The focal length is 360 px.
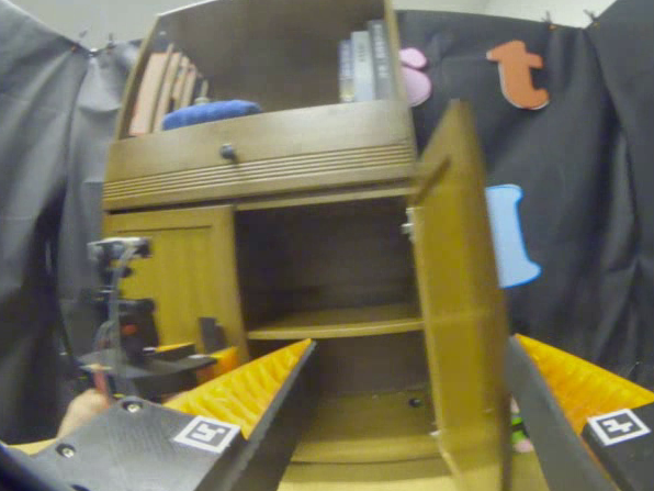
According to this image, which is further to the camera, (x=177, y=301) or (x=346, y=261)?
(x=346, y=261)

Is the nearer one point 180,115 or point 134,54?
point 180,115

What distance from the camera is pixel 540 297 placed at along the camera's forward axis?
0.859 m

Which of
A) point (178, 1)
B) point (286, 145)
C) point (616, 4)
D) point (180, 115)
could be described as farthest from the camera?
point (178, 1)

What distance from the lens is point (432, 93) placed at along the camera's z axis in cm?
93.0

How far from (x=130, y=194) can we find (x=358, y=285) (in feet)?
1.935

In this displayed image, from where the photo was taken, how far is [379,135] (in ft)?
1.694

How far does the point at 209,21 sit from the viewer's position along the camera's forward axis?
72.8 cm

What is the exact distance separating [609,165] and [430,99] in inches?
25.63

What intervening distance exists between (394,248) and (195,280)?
520mm

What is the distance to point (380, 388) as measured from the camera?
894 mm

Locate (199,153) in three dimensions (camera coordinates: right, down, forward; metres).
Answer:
(-0.223, -0.165, 0.554)

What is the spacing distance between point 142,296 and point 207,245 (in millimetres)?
170

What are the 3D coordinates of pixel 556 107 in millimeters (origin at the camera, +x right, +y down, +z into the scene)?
(742, -507, 889)

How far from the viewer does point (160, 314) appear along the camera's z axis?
549 mm

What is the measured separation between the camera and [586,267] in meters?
0.845

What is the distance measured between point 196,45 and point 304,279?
805mm

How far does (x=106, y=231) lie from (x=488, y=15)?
1397mm

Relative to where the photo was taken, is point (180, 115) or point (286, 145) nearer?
point (286, 145)

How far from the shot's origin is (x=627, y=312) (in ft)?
2.671

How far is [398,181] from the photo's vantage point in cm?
51.3

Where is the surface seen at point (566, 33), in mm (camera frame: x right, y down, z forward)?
(898, -931, 896)

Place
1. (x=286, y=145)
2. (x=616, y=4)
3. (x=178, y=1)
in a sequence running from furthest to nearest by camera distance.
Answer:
(x=178, y=1) > (x=616, y=4) > (x=286, y=145)
